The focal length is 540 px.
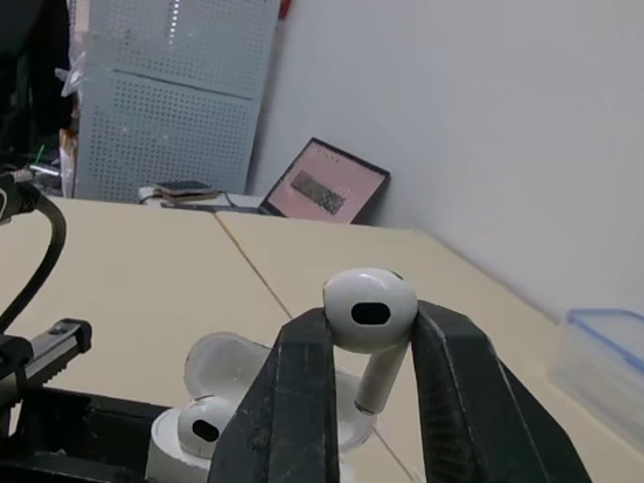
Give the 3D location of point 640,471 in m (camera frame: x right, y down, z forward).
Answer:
(0.269, 0.194, 0.435)

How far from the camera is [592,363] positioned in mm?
499

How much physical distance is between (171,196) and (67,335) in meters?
1.102

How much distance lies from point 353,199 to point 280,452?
3.316 feet

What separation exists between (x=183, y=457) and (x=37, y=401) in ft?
0.217

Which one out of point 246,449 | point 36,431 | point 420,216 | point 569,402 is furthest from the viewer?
point 420,216

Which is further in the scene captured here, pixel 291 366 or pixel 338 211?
pixel 338 211

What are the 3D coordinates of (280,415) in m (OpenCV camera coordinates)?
(-0.005, 0.022, 0.067)

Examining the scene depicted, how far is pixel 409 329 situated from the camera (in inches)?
3.81

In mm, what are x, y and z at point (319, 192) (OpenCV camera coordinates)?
(-6, -104, 1157)

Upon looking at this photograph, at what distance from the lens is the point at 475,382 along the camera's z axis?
0.070m

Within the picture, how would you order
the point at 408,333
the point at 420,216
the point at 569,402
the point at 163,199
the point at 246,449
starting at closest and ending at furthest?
the point at 246,449, the point at 408,333, the point at 569,402, the point at 420,216, the point at 163,199

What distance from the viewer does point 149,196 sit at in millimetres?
1252

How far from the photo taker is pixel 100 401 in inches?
6.06

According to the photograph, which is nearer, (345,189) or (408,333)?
(408,333)

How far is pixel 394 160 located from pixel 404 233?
0.192 m

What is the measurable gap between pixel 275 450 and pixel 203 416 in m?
0.065

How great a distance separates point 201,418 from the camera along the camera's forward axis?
0.122 m

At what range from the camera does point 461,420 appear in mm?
66

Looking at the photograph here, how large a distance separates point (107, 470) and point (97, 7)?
4.672ft

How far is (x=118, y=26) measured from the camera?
1339mm

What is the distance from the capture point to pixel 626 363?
46.9 cm

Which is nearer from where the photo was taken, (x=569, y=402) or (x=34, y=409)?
(x=34, y=409)
